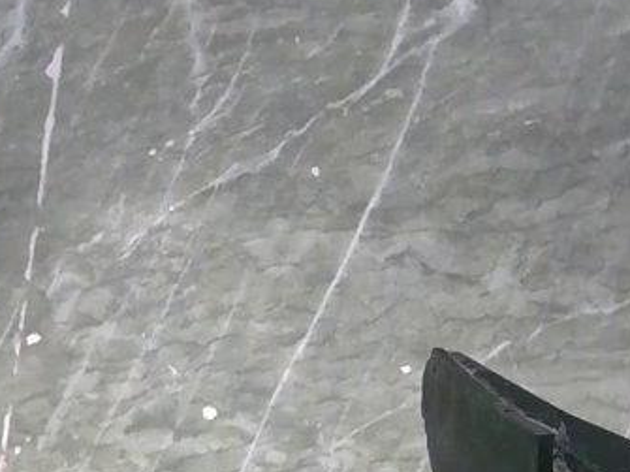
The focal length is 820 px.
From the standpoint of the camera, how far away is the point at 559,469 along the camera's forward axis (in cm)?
9.3

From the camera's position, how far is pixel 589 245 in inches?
14.77

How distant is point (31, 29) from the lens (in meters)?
0.488

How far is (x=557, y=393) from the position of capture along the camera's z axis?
1.188 ft

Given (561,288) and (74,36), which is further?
(74,36)

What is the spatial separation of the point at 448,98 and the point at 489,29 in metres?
0.040

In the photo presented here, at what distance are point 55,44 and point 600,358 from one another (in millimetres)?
344

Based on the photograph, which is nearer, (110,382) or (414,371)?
(414,371)

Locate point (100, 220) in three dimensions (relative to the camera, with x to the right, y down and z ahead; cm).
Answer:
(-11.9, -0.8, 44.1)

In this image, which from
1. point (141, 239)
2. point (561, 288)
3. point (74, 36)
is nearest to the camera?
point (561, 288)

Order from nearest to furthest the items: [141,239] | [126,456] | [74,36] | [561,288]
1. [561,288]
2. [126,456]
3. [141,239]
4. [74,36]

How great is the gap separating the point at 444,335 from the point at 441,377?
0.798ft

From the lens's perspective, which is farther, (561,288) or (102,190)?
(102,190)

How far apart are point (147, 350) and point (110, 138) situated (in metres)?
0.124

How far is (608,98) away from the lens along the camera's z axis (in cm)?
39.1

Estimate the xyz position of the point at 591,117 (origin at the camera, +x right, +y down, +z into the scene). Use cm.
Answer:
(12.4, -5.3, 39.0)

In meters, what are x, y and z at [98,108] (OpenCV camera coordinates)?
(-0.125, -0.073, 0.461)

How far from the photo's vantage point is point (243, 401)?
0.395 metres

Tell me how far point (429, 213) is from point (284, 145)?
0.083m

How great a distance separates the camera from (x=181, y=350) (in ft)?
1.342

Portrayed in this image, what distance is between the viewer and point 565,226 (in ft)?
1.247

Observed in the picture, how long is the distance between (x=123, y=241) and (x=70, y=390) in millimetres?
84

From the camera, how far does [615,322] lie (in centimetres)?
36.4
